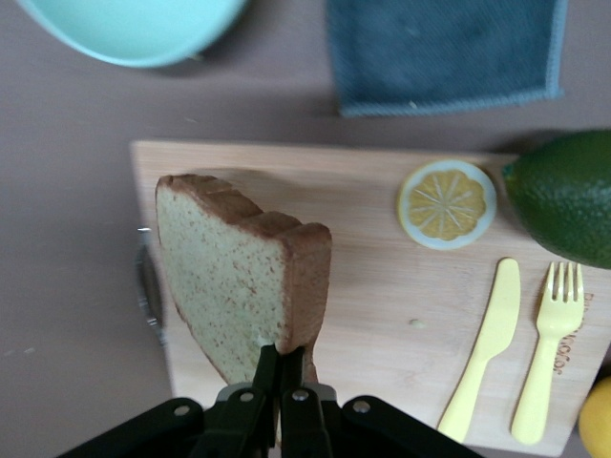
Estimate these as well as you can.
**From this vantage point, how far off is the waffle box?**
This photo doesn't show any waffle box.

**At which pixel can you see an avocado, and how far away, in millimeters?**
562,196, 167 mm

